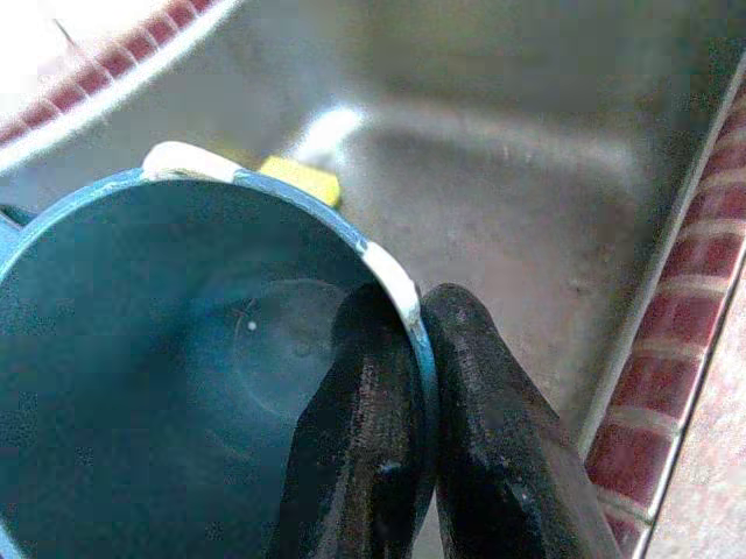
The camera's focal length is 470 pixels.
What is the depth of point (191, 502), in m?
0.120
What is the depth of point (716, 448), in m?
0.098
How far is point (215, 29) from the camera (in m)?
0.319
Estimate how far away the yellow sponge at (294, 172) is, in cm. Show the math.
Physical span ≈ 7.0 cm
Opposite edges: (267, 159), (339, 194)
Apparent span = √((339 - 267)² + (194 - 159)²) = 80 px
Distance = focal length · physical span / apparent span = 470 · 7.0 / 80 = 41.1 cm
